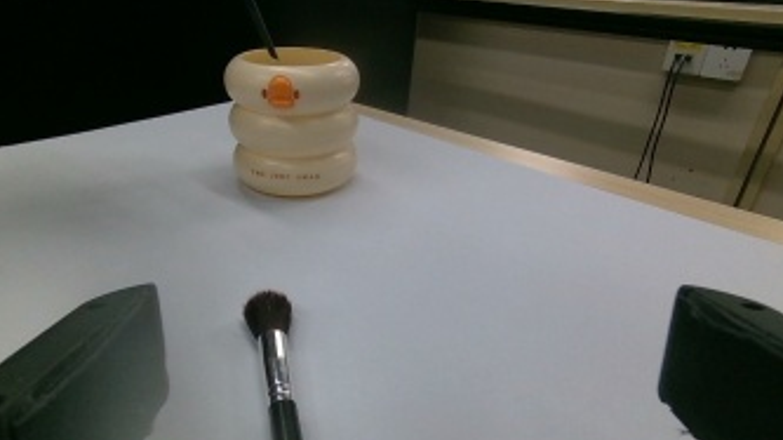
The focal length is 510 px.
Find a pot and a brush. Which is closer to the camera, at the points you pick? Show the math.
Pot: at (292, 121), depth ≈ 36.7 cm
Brush: at (280, 410), depth ≈ 20.5 cm
Compare the depths: 20.5 < 36.7
Answer: brush
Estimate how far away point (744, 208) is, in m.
1.299
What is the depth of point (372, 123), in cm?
57.7
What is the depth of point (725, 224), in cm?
42.2
